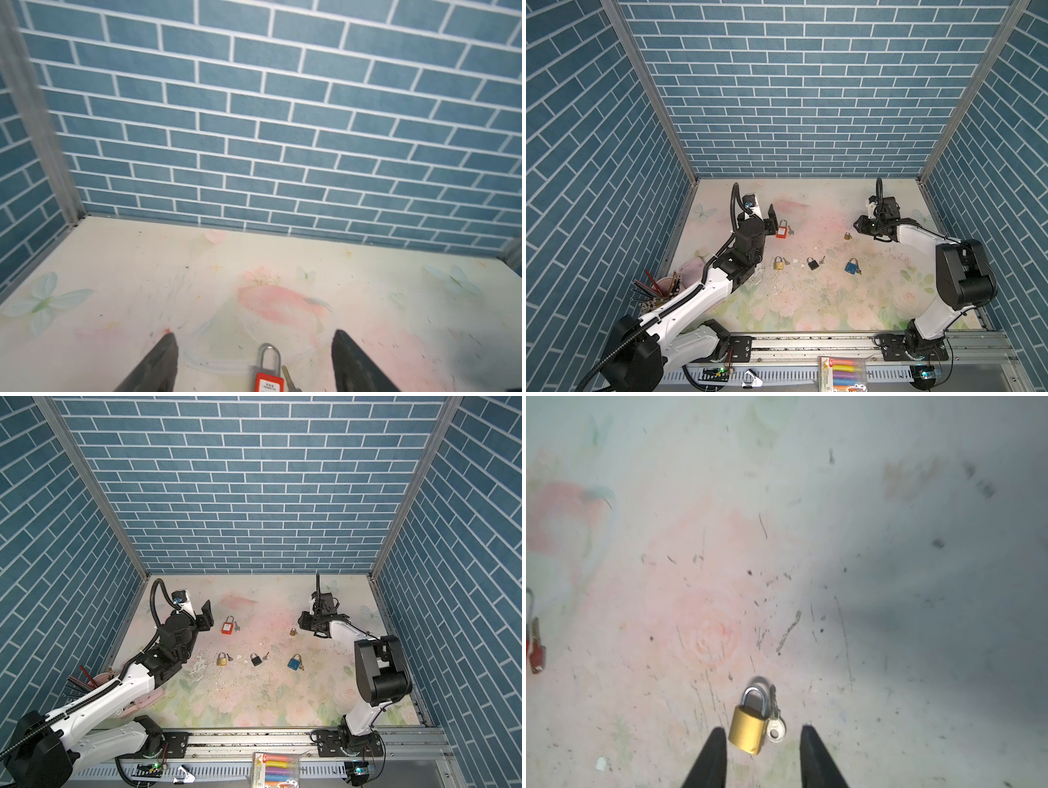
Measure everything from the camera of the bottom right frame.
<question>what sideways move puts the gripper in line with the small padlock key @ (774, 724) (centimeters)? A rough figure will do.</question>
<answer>1 centimeter to the right</answer>
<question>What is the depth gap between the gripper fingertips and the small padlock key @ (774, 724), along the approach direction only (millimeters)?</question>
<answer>~46 millimeters</answer>
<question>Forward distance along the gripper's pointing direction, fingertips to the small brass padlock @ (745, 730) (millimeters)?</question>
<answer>~42 millimeters</answer>
